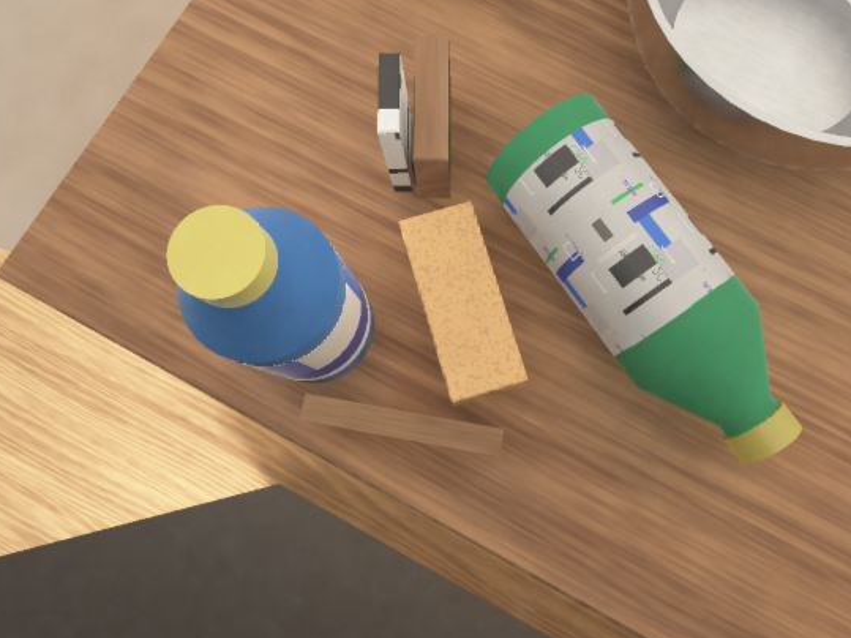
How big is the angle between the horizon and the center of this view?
79°

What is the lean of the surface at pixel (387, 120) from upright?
88°

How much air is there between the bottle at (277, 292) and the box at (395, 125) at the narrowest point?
52 mm

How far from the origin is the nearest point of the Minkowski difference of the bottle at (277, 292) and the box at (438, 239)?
25 mm

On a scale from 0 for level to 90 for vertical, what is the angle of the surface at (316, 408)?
0°

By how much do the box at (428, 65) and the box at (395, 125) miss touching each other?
4 mm

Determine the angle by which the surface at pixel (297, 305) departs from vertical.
33°

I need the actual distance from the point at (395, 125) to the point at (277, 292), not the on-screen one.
100 mm

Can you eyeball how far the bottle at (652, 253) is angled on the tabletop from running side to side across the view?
56°

